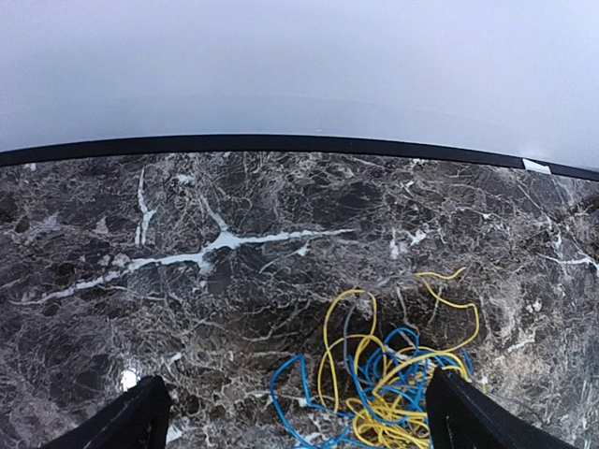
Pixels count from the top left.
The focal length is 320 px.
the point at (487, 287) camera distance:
255 mm.
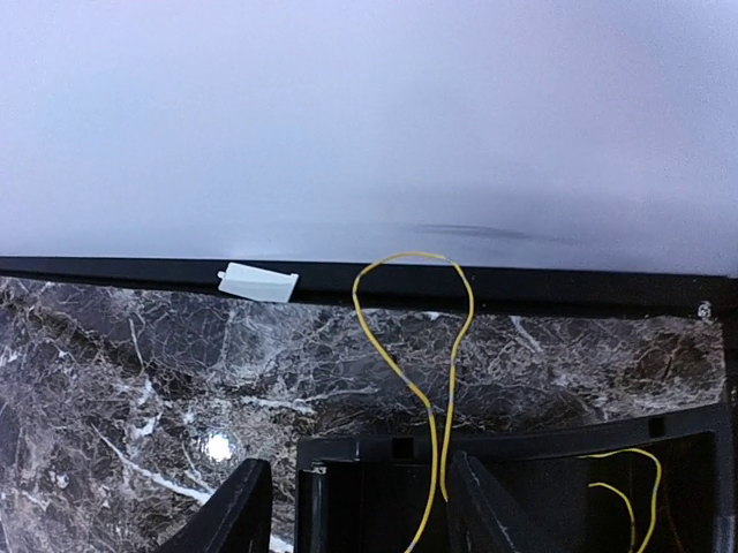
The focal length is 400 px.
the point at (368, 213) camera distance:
213 mm.
